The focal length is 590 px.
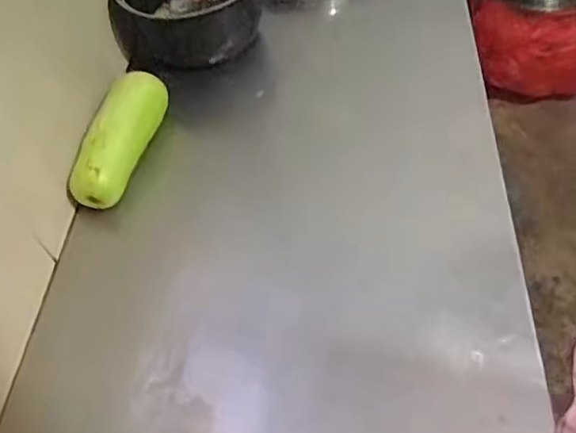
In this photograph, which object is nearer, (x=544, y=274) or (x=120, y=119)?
(x=544, y=274)

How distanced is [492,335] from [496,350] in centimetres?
1.6

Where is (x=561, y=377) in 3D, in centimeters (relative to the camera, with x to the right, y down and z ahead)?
(27.5, 16.2, 59.1)

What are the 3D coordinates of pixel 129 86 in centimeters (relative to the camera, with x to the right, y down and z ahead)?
(-21.6, -17.8, 80.0)

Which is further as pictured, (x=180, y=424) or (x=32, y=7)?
(x=32, y=7)

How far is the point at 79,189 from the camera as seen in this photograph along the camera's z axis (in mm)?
694

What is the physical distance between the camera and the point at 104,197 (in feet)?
2.267

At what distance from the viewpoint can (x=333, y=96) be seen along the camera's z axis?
3.351 feet

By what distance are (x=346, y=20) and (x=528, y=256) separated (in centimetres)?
61.3

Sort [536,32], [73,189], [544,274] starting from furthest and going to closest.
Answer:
1. [73,189]
2. [544,274]
3. [536,32]

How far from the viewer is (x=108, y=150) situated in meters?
0.778

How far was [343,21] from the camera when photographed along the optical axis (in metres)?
1.017

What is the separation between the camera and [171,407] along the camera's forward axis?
1.910ft

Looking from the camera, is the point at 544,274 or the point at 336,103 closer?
the point at 544,274

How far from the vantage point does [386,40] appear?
1075mm

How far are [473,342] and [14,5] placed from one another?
68.0 centimetres

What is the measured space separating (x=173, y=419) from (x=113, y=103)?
0.431m

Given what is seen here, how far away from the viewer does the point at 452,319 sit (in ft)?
1.986

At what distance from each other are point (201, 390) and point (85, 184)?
289 millimetres

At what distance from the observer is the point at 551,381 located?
0.594 meters

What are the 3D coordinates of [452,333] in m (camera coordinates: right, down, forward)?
(0.170, 0.121, 0.607)

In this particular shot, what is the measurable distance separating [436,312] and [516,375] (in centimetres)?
9.5

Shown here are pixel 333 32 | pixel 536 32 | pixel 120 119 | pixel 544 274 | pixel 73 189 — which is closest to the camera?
pixel 536 32
